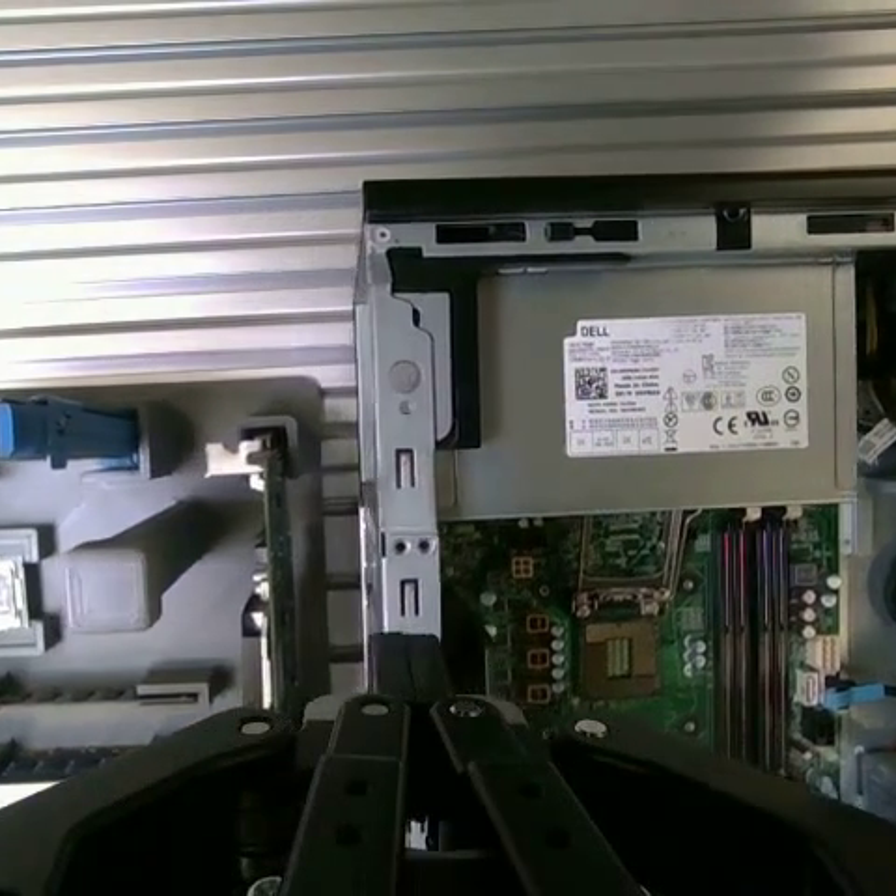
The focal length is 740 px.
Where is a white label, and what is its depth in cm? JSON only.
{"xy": [656, 383], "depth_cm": 23.1}
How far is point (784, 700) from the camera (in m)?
0.377
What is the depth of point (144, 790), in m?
0.095
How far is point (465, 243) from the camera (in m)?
0.218
